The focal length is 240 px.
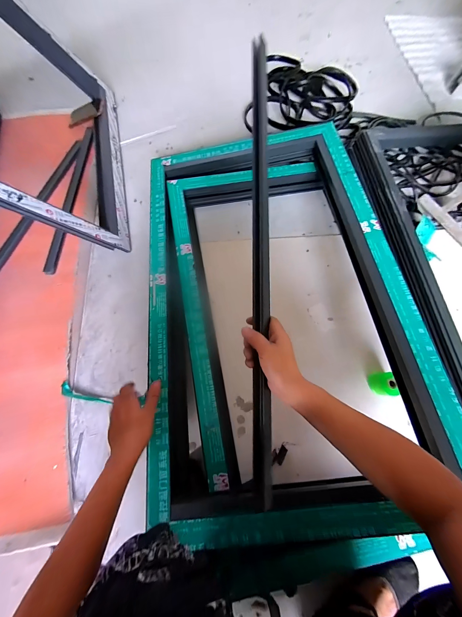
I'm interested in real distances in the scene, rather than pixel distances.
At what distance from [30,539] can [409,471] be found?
0.709 meters

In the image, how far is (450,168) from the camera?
0.845m

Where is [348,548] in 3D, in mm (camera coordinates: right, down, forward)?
(221, 452, 449)

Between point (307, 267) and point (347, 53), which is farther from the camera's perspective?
point (347, 53)

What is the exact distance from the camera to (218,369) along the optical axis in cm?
58.1

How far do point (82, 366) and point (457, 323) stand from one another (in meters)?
1.062

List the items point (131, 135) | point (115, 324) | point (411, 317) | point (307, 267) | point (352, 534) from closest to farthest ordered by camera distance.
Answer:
1. point (352, 534)
2. point (411, 317)
3. point (115, 324)
4. point (307, 267)
5. point (131, 135)

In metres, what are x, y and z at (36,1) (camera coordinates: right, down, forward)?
(-0.847, -1.334, 1.036)

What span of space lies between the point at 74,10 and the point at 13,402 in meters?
1.721

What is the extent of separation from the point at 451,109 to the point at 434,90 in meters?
0.123

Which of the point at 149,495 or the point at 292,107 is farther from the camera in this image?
the point at 292,107

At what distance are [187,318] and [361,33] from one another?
1.598 meters

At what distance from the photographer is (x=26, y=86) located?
39.01 inches

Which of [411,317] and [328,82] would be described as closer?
[411,317]

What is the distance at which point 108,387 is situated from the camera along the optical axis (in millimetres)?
599

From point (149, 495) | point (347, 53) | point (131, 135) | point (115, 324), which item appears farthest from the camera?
point (347, 53)

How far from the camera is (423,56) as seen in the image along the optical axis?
42.36 inches

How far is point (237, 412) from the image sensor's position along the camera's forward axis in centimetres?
58.1

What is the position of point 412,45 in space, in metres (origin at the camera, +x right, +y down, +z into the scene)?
(0.851, -1.233, 1.117)

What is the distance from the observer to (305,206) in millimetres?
805

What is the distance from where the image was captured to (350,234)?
1.946 feet

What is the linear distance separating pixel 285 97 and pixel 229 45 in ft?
2.447

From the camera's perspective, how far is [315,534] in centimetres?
38.5
